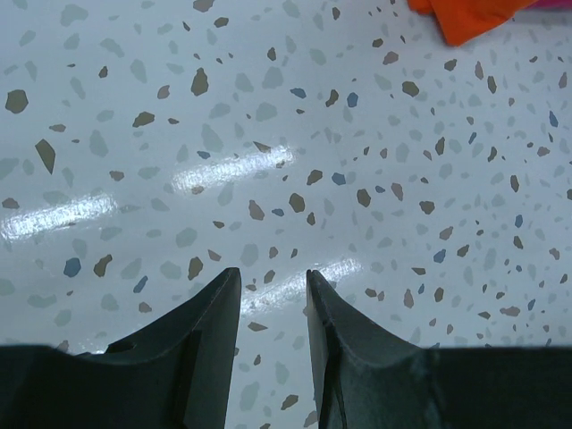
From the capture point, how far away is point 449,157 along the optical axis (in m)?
0.384

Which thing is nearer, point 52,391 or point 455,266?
point 52,391

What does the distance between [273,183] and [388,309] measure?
0.177 metres

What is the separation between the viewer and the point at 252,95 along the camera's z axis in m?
0.319

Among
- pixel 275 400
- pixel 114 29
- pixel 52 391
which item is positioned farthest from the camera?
pixel 275 400

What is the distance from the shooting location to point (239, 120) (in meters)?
0.316

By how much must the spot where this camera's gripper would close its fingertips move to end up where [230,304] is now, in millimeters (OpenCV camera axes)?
(-13, 5, -31)

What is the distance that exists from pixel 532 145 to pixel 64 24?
500mm

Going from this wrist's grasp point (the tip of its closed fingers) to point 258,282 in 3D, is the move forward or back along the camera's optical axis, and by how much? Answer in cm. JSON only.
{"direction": "forward", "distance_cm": 17.3}

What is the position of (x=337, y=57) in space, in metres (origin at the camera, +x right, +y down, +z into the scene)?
(0.045, -0.158, 0.344)

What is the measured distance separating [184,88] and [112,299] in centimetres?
18.9

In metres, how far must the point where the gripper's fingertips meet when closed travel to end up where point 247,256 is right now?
0.174

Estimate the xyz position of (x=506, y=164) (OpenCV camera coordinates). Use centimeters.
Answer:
(25.4, -6.2, 40.8)

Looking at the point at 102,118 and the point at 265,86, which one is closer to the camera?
the point at 102,118

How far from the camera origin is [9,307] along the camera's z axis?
0.867 ft

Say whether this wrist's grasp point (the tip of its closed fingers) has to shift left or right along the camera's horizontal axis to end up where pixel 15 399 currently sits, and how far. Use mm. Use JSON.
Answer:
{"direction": "left", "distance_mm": 16}

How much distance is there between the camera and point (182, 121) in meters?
0.301

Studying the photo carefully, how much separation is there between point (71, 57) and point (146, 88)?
0.192 ft

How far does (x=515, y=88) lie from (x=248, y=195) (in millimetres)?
347

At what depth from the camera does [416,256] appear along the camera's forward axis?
1.219ft

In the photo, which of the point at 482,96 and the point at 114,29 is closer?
the point at 114,29

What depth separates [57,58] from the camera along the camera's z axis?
0.273 meters

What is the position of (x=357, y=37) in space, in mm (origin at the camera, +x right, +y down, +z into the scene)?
(66, -181, 350)

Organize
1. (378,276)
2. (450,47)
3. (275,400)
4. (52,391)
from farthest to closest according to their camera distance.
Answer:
(450,47) > (378,276) > (275,400) > (52,391)

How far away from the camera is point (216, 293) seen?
0.109 metres

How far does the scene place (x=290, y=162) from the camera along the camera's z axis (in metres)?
0.330

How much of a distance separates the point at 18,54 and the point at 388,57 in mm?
328
